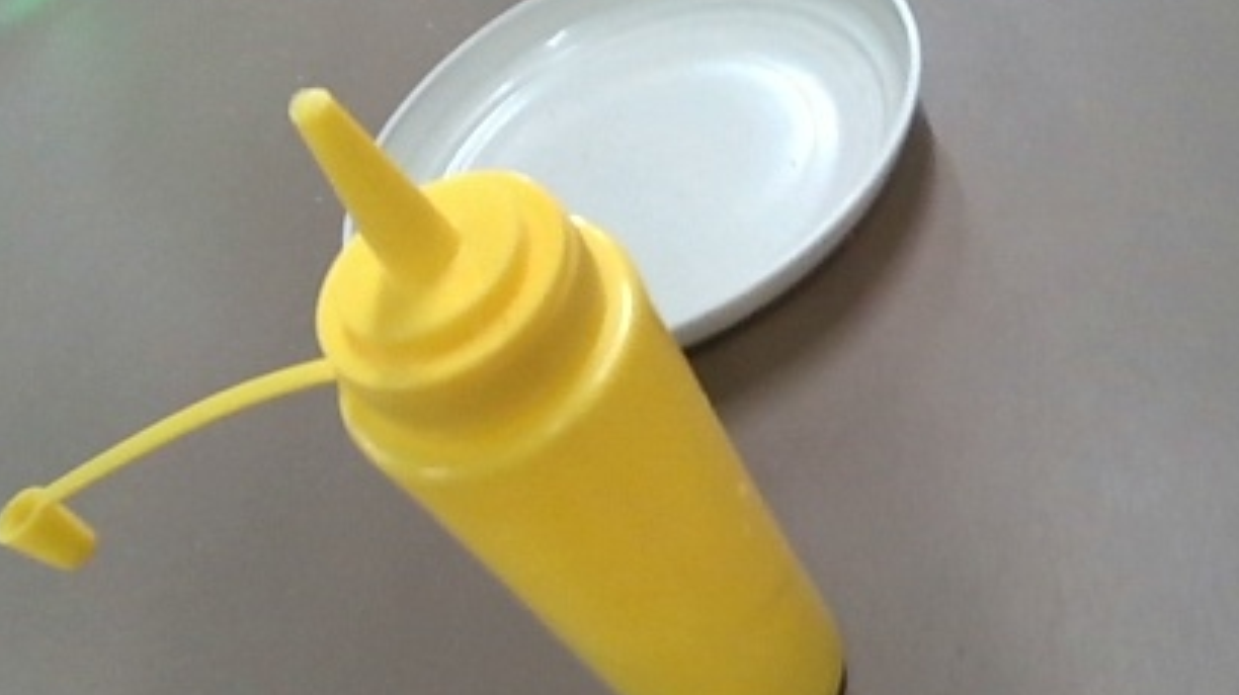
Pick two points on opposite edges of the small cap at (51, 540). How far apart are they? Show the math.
Actual size ≈ 1.4 cm
Opposite edges: (10, 505), (79, 564)
Apparent size = sqrt((79 - 10)^2 + (564 - 505)^2) = 91 px
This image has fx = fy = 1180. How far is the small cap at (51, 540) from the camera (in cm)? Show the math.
Depth = focal length * actual size / apparent size = 1180 * 1.4 / 91 = 18.2 cm
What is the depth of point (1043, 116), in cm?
35.2
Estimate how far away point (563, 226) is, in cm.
15.4
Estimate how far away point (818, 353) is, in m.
0.324
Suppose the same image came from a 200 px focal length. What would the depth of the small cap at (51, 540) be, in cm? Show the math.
Depth = focal length * actual size / apparent size = 200 * 1.4 / 91 = 3.1 cm
